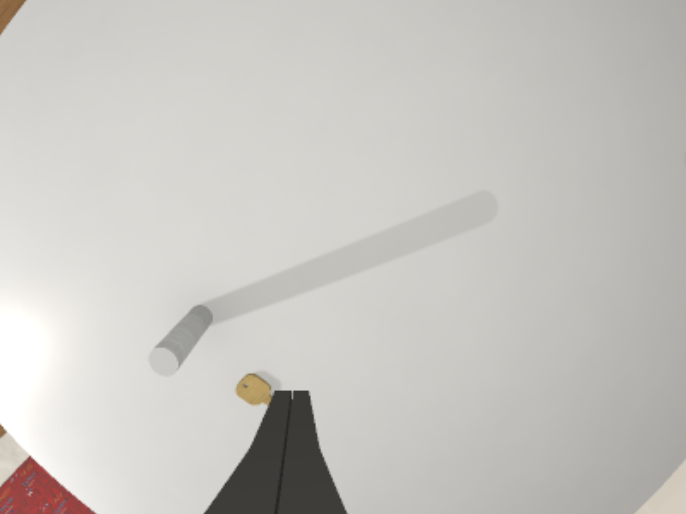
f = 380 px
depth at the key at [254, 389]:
0.261 metres
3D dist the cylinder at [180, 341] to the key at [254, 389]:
0.089 metres
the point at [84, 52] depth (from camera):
0.208 metres
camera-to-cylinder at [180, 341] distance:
0.192 metres
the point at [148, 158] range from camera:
0.229 metres
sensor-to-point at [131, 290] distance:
0.244 metres
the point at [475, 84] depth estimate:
0.237 metres
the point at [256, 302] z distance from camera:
0.253 metres
